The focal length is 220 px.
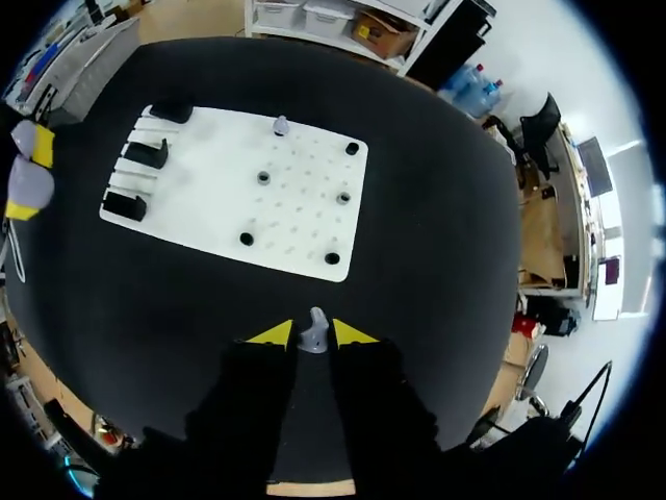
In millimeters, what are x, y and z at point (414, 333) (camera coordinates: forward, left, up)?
(228, -112, -107)

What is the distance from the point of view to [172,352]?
0.17 metres

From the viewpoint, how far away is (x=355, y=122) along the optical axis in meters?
0.24

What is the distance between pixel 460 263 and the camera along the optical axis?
252 millimetres

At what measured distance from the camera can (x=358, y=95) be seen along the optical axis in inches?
9.77

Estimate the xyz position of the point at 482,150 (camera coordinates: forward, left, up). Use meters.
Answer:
(0.294, -0.295, 0.169)

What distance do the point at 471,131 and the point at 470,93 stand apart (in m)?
1.42

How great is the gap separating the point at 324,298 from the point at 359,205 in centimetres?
10.0

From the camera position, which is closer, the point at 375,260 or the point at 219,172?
the point at 219,172

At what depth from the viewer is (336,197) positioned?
0.715 feet

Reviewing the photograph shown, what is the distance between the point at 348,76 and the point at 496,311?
0.44 meters

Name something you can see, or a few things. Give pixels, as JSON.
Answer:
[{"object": "small lavender earbud", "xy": [313, 333]}]

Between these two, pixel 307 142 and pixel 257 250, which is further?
pixel 307 142

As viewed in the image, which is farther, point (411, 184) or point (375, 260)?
point (411, 184)

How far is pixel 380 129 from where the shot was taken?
24.6cm

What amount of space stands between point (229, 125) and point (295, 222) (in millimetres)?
133

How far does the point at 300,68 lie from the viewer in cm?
23.8

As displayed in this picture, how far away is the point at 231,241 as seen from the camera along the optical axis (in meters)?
0.19
